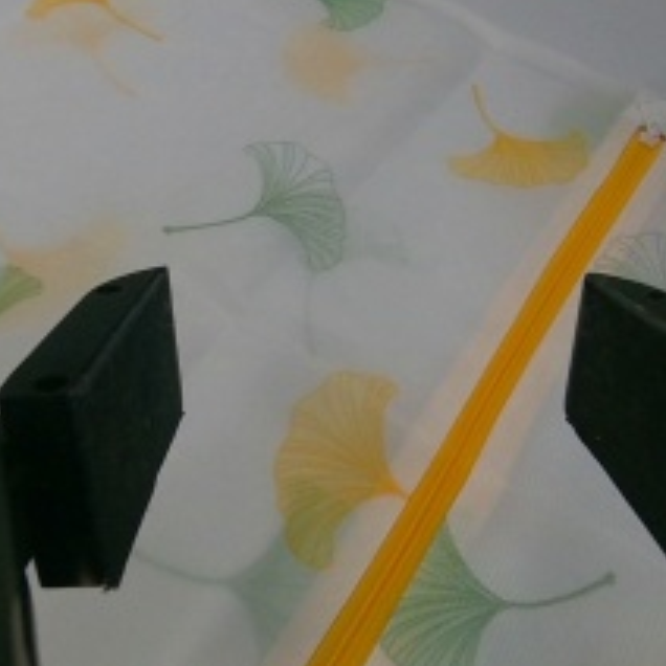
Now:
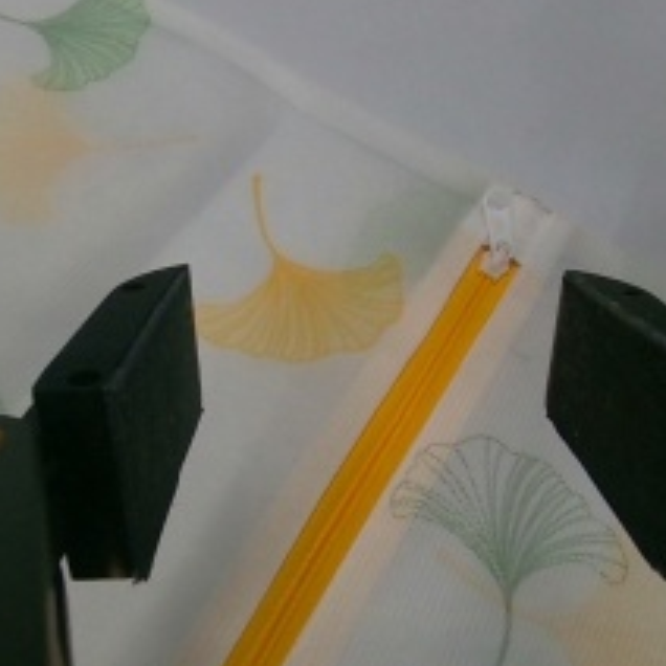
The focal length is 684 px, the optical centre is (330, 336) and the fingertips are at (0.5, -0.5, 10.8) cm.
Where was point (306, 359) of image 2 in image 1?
[527, 186]
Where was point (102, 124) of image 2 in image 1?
[369, 51]
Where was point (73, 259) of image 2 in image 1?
[366, 126]
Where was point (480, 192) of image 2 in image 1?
[634, 97]
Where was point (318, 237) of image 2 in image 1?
[523, 120]
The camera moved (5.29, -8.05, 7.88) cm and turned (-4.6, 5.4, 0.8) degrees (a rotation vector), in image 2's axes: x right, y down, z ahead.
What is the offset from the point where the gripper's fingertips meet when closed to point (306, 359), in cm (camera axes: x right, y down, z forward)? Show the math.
In image 1: (527, 186)
Lens distortion: small
Corrected for the turn = (527, 186) rotated by (4.6, -5.4, -0.8) degrees = (460, 129)
Shift in y = 129 - 359 = -230 px
Pixels from centre = 129 - 336 = -207 px
Depth = (focal length * move down - pixels from centre * move ahead) / shift = (684 * (-8.05) - (-207) * 7.88) / (-230) = (-5506.2 - (-1631.16)) / (-230) = -3875.04 / (-230) = 16.8 cm
Right of the camera = (x - centre x) * depth / focal length = (306 - 330) * 16.8 / 684 = -0.6 cm
Down from the camera = (y - centre y) * depth / focal length = (359 - 336) * 16.8 / 684 = 0.6 cm
From the fingertips = (right, down, depth) - fingertips = (-0.6, 0.6, 16.8) - (0.5, -0.5, 10.8) = (-1.1, 1.1, 6.0) cm
Is that point where the fingertips would close? no
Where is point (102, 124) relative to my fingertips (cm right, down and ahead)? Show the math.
In image 1: (369, 51)
Lens distortion: small
Corrected for the turn = (369, 51) rotated by (4.6, -5.4, -0.8) degrees = (300, -16)
Shift in x = 300 - 102 = 198 px
Pixels from centre = 300 - 330 = -30 px
Depth = (focal length * move right - pixels from centre * move ahead) / shift = (684 * 5.29 - (-30) * 7.88) / 198 = (3618.36 - (-236.4)) / 198 = 3854.76 / 198 = 19.5 cm
Right of the camera = (x - centre x) * depth / focal length = (102 - 330) * 19.5 / 684 = -6.5 cm
Down from the camera = (y - centre y) * depth / focal length = (124 - 336) * 19.5 / 684 = -6.0 cm
From the fingertips = (right, down, depth) - fingertips = (-6.5, -6.0, 19.5) - (0.5, -0.5, 10.8) = (-7.0, -5.5, 8.7) cm
Is that point where the fingertips would close? no
